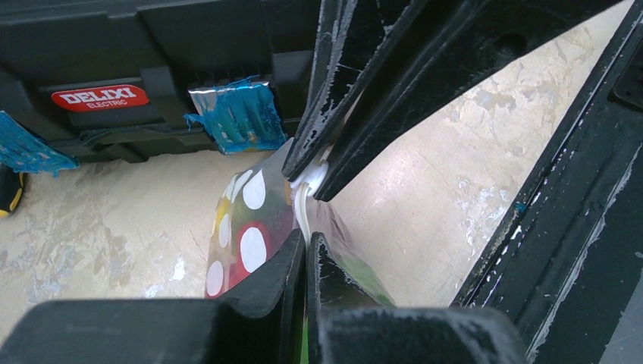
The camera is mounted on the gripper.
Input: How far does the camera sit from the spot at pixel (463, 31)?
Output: 7.5 cm
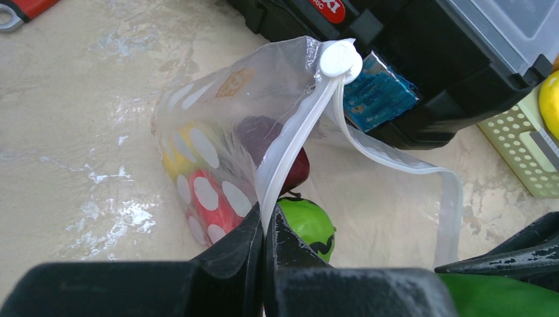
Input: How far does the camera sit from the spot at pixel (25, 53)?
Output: 31.3 cm
